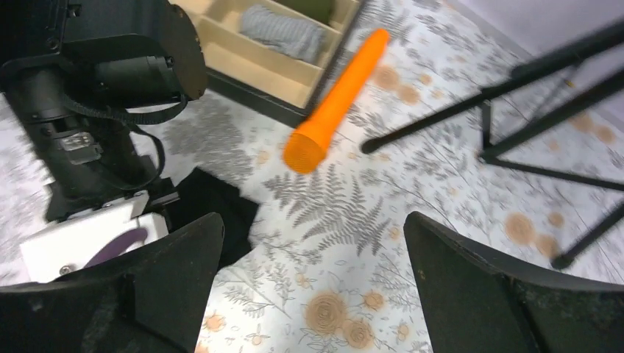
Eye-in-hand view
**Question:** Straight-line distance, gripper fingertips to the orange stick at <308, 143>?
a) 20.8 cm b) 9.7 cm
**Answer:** a

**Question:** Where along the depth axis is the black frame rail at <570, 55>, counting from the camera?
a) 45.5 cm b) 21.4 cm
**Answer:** b

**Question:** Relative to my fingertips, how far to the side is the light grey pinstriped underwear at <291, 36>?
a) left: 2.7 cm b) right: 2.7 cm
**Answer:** a

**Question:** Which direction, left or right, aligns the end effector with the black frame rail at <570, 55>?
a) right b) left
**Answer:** a

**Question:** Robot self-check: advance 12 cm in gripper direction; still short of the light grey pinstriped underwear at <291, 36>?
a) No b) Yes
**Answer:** b

